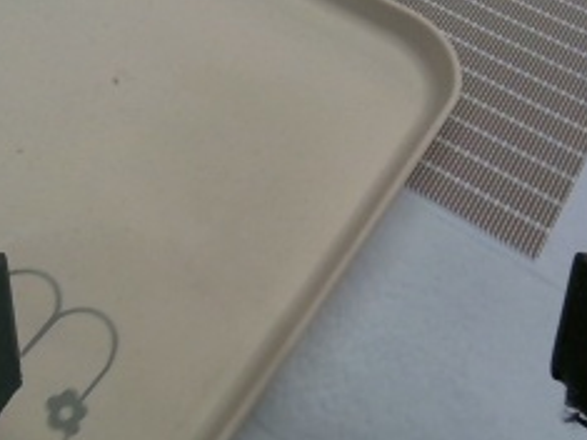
distance the surface at (93, 163) to the surface at (238, 316) (cm):
7.4
the surface at (253, 23) z-depth (cm):
22.1
viewer distance to the surface at (373, 61) (cm):
21.8
the surface at (93, 163) z-depth (cm):
18.2
